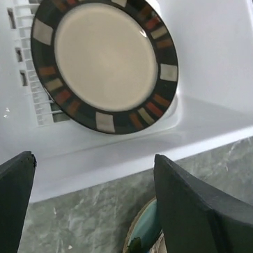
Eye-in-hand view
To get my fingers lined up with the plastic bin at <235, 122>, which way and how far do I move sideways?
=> 17.3cm to the right
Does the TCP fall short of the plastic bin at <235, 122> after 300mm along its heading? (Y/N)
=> N
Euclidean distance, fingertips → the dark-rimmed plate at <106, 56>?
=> 26.6cm
